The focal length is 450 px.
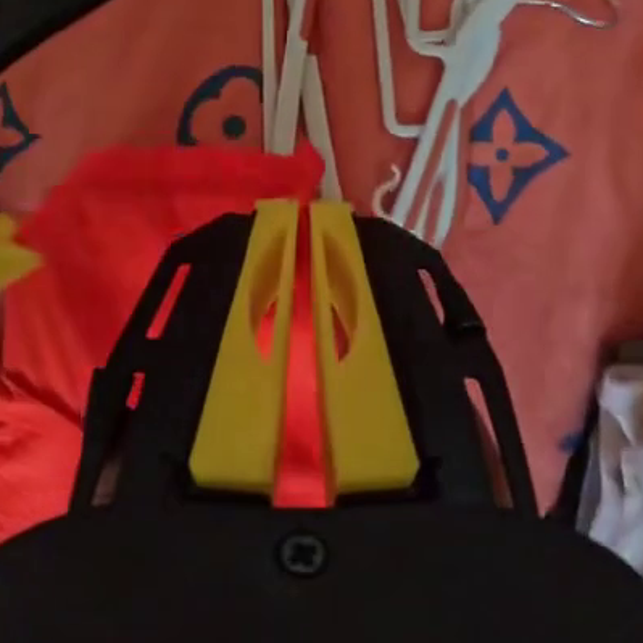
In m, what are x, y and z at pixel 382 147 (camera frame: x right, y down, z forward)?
(0.033, -0.089, 0.222)

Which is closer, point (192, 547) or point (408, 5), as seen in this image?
point (192, 547)

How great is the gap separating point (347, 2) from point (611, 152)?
0.17 metres

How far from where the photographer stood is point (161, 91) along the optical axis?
21.9cm

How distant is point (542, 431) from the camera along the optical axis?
24.8cm

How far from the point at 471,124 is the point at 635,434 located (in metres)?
0.18

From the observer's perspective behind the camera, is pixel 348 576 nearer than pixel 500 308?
Yes

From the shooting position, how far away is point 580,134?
21.1 cm

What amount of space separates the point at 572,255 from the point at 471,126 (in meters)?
0.09

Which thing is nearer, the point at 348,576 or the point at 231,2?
the point at 348,576

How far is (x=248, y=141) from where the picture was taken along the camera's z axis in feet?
0.73

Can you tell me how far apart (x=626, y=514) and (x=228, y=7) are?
33.2 centimetres

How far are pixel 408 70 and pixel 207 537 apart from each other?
232 millimetres

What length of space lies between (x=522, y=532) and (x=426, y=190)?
0.19 m

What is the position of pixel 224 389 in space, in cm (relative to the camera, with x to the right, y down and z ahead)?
(-1.6, 1.2, 7.5)

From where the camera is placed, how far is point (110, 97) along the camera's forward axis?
220mm

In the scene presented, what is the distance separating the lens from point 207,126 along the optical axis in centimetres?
22.2

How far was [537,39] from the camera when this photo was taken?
0.668 ft

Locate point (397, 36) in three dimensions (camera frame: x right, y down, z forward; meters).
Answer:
(0.044, -0.150, 0.208)

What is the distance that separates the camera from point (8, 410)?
227mm

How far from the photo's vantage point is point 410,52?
21.0cm
